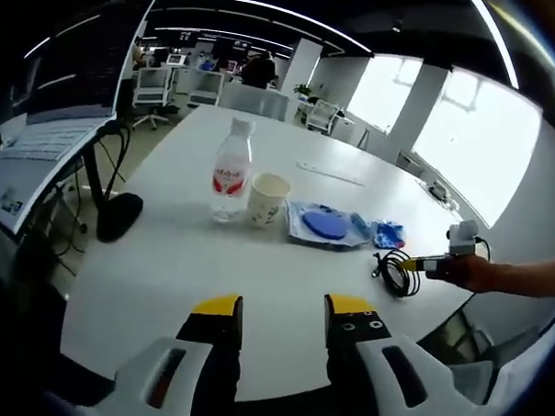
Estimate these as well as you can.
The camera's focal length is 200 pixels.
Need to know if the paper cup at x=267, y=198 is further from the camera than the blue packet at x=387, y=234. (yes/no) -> no
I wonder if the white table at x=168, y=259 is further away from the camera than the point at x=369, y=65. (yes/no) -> no
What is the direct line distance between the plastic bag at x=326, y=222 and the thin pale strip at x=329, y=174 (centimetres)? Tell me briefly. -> approx 31.2 centimeters
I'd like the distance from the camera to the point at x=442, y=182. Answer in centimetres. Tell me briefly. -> About 191.1 centimeters.
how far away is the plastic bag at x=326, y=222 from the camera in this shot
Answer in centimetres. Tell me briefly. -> It's roughly 39.8 centimeters from the lens.
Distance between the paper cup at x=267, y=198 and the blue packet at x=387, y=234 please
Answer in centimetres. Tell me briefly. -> Around 36.2 centimeters, point to point.
